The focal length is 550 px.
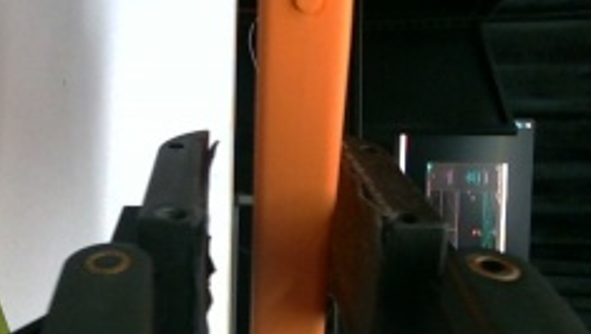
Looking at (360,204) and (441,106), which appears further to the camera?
(441,106)

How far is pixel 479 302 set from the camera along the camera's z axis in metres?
0.07

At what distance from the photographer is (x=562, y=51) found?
1.68 meters

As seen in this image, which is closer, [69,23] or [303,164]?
[303,164]

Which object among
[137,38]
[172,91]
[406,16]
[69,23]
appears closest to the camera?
[69,23]

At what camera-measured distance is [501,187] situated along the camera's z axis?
1.44 m

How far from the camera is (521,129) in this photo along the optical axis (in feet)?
4.66

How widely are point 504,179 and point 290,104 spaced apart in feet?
4.73

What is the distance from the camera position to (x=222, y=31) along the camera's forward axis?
390 mm

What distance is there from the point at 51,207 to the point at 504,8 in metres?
1.72

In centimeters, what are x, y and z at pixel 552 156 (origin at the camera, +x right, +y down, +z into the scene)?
(74.0, -3.4, 172.9)

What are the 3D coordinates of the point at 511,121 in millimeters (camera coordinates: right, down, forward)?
(495, -109, 1357)

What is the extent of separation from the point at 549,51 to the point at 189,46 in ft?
5.25

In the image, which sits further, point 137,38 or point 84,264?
point 137,38

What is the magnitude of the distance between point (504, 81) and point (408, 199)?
174.2cm

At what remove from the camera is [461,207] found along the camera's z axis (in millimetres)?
1445

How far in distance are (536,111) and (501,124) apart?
417 millimetres

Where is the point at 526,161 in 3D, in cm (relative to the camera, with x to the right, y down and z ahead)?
(55.4, -1.6, 142.9)

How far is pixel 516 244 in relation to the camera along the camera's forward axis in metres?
1.47

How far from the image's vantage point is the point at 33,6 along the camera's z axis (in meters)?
0.16

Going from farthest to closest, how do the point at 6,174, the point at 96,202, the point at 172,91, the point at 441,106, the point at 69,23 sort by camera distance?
1. the point at 441,106
2. the point at 172,91
3. the point at 96,202
4. the point at 69,23
5. the point at 6,174

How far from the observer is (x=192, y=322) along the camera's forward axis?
0.256ft
